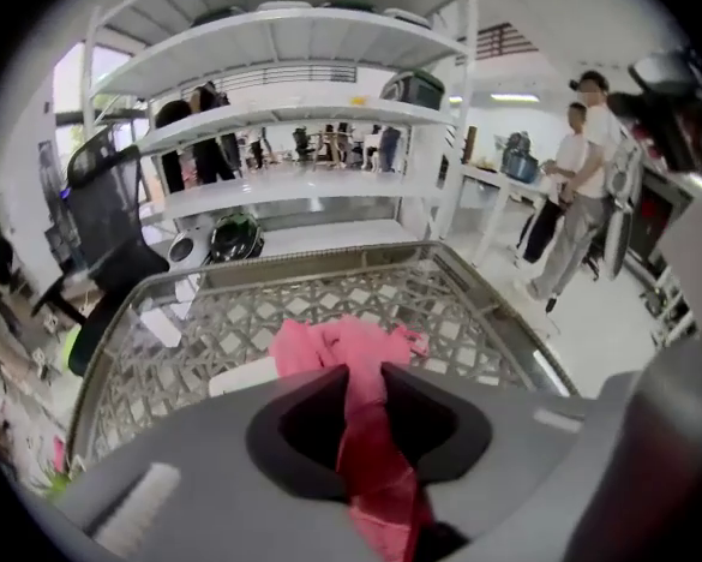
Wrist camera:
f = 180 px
Operator: Tell me which of the spot at pixel (436, 222) and the cloth located at (343, 351) sits nearer to the lens.
Robot: The cloth located at (343, 351)
Operator: What's the camera depth reading for the spot at pixel (444, 305)?
Robot: 22.5 cm
Operator: Looking at this photo, what's the depth of the spot at pixel (328, 213)?
Robot: 153.1 cm
Operator: which is nearer, the spot at pixel (345, 310) or the spot at pixel (271, 365)
Robot: The spot at pixel (271, 365)
Operator: If I'm looking through this camera, how far away is the spot at pixel (327, 292)?
Robot: 24.8 cm
